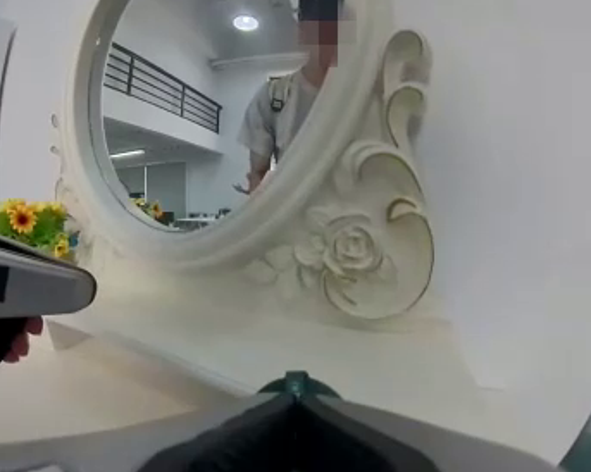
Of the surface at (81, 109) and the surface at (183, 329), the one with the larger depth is the surface at (81, 109).
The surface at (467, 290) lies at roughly 25 cm from the camera.
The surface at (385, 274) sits 26 cm from the camera.
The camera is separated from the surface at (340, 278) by 28 cm.
